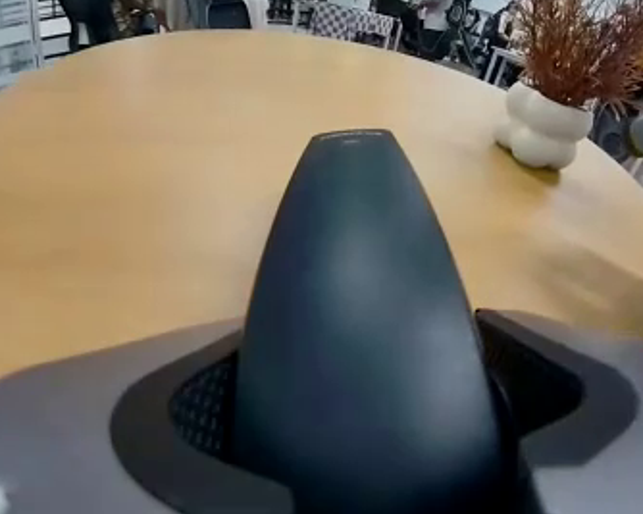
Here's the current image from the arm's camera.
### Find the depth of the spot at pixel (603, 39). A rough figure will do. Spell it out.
Thirteen centimetres.

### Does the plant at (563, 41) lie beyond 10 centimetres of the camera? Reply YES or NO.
YES.

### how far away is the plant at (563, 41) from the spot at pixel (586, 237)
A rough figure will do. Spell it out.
Nineteen centimetres.

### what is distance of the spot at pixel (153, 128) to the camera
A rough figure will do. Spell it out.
Twenty-five centimetres.

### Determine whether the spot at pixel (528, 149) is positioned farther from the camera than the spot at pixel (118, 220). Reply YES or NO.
YES.

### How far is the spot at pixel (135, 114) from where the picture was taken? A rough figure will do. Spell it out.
Twenty-six centimetres.

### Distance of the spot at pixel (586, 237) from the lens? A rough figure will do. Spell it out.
Nineteen centimetres.

